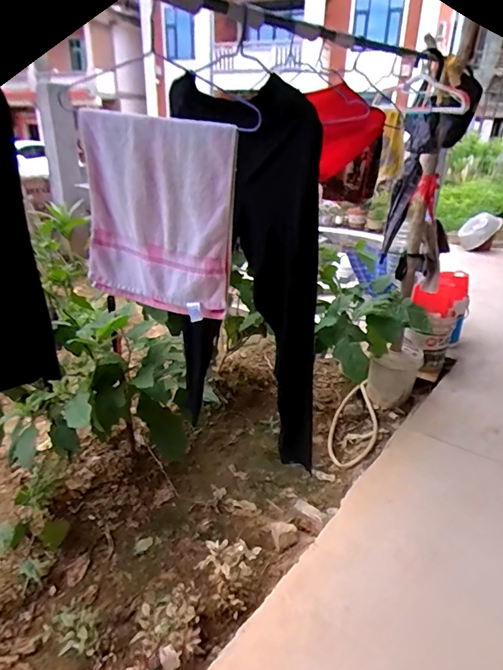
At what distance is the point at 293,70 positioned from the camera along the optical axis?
3.886 feet

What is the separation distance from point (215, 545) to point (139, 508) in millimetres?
522

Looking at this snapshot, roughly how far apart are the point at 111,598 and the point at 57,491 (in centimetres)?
44.3

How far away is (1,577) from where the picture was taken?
149.1 centimetres

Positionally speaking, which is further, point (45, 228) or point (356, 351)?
point (45, 228)

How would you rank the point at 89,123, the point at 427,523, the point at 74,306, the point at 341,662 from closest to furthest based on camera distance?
the point at 89,123 < the point at 341,662 < the point at 427,523 < the point at 74,306

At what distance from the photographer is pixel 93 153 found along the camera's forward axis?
0.860 m

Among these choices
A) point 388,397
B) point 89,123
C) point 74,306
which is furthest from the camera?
point 388,397

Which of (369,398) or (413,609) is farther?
(369,398)

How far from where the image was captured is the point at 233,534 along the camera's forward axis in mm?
1824

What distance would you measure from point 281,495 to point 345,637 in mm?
767

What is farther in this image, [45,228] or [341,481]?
[45,228]

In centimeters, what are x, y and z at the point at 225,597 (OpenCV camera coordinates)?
(-9.0, 89.5, 152.4)

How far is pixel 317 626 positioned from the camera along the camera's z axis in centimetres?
131.4

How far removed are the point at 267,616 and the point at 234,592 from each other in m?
0.195

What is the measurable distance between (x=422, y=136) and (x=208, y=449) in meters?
1.781

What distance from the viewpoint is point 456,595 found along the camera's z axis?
1.386 metres

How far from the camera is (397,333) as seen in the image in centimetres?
206.9

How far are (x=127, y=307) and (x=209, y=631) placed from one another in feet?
3.898

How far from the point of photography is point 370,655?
1241 mm

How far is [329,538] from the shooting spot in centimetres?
159.3

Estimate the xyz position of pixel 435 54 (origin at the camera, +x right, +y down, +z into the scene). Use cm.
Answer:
(75.5, -114.8, 183.4)

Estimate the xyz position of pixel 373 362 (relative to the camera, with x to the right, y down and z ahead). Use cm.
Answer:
(68.8, 15.6, 253.2)
